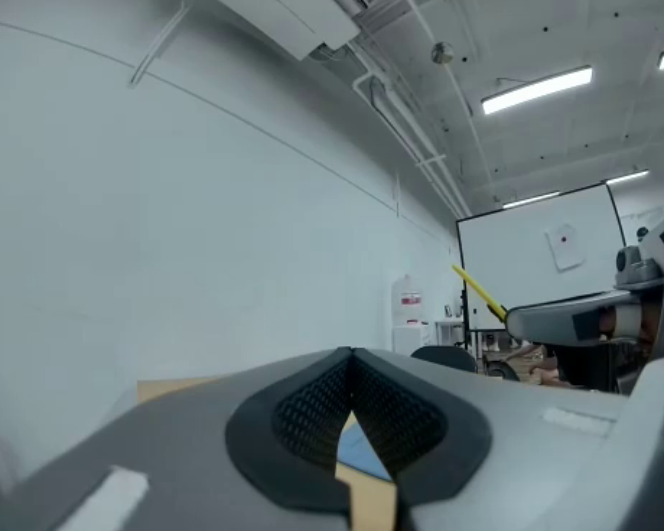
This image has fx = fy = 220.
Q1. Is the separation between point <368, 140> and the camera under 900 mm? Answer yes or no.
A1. No.

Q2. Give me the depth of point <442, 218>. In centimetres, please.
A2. Roughly 379.9 cm from the viewpoint.

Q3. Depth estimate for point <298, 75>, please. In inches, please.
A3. About 55.1 in.

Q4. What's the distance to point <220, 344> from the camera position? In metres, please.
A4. Roughly 0.898 m from the viewpoint.

